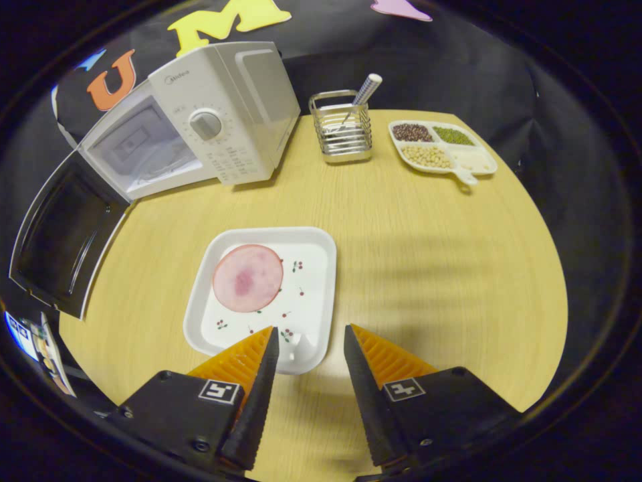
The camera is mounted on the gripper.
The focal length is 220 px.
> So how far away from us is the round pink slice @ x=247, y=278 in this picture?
20.8 cm.
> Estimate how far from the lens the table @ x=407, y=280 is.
18.1 cm.
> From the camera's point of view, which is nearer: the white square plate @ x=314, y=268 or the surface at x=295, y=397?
The surface at x=295, y=397.
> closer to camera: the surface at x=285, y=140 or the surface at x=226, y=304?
The surface at x=226, y=304.
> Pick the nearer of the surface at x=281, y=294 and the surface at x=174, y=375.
The surface at x=174, y=375.
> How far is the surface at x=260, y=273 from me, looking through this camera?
21.0 cm.
